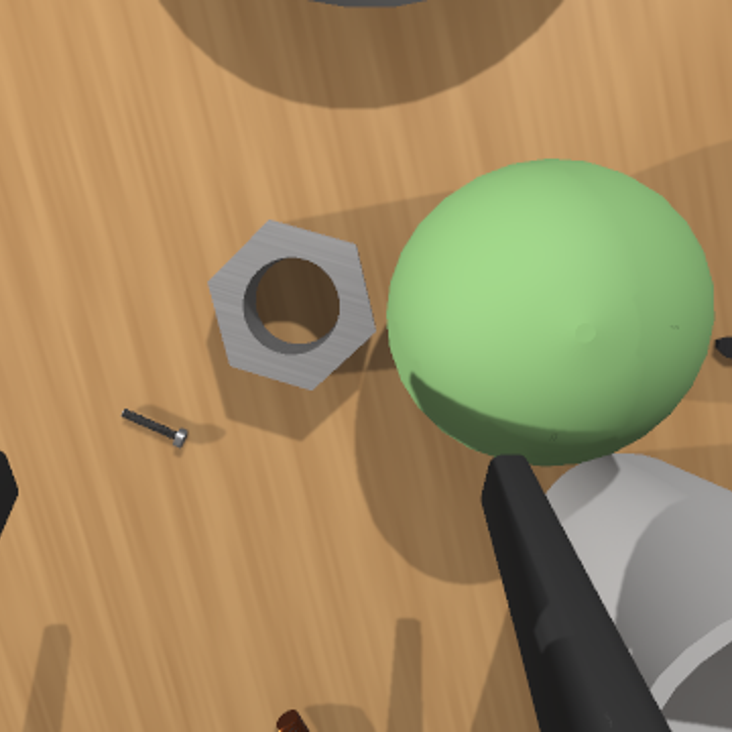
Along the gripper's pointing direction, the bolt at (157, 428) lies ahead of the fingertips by 56 mm.
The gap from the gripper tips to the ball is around 62 mm.
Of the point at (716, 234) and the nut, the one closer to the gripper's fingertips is the nut.
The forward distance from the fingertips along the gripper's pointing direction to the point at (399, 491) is 46 mm.
